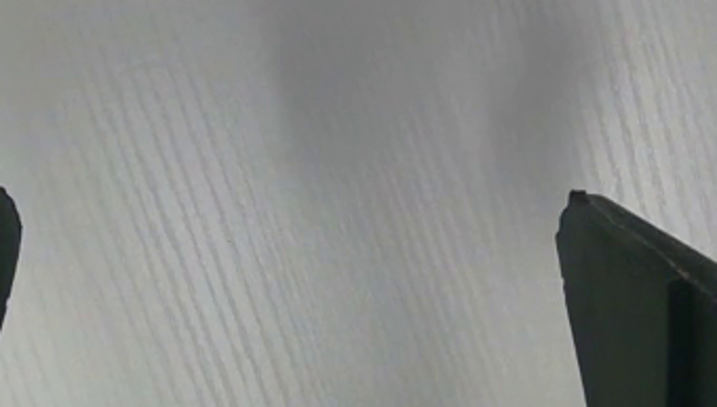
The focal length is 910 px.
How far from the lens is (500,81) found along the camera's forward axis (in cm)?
22.3

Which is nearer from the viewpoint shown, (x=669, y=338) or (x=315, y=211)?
(x=669, y=338)

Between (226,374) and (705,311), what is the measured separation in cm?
17.3

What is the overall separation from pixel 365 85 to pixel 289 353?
7.5 centimetres

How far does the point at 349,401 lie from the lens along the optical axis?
0.25m

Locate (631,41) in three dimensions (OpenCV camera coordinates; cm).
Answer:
(6.5, -3.9, 21.7)

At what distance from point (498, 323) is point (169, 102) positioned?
10.2 cm

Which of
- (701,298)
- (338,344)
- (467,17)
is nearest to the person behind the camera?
(701,298)

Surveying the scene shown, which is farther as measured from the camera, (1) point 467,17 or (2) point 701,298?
(1) point 467,17

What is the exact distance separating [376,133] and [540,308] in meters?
0.06

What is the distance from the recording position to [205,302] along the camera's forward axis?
0.24m

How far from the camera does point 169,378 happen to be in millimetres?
252

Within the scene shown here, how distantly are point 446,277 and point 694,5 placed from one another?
0.09 m

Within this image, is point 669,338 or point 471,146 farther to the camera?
point 471,146

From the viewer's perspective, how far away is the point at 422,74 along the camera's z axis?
0.22 metres

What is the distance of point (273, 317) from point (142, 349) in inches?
1.51

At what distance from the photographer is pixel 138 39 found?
230 millimetres

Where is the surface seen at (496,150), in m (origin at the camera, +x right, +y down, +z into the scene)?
(0.034, -0.014, 0.227)

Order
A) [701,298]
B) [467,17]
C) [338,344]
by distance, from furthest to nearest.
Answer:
[338,344]
[467,17]
[701,298]

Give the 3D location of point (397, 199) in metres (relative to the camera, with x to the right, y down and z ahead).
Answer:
(0.010, -0.002, 0.233)

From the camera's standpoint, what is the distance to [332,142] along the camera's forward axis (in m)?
0.23

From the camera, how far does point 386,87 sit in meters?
0.23

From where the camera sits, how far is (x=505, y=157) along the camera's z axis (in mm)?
227
